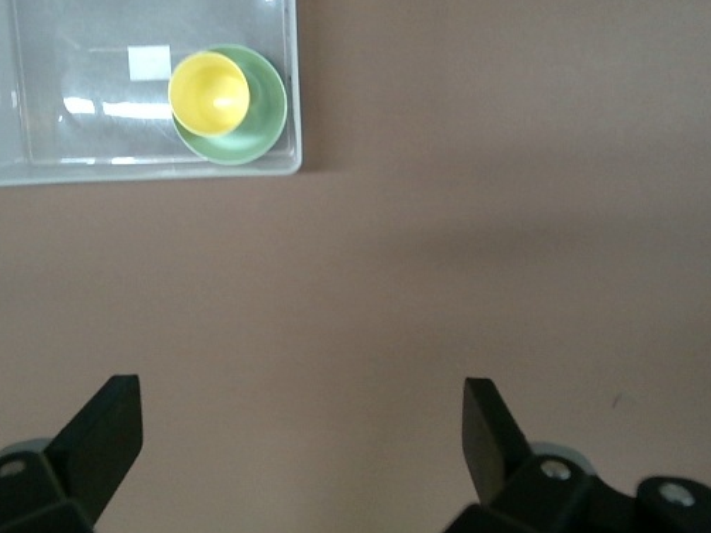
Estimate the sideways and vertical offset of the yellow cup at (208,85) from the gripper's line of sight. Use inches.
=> 4.3 in left, 5.6 in up
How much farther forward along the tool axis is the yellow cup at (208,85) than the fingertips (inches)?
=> 14.1 in
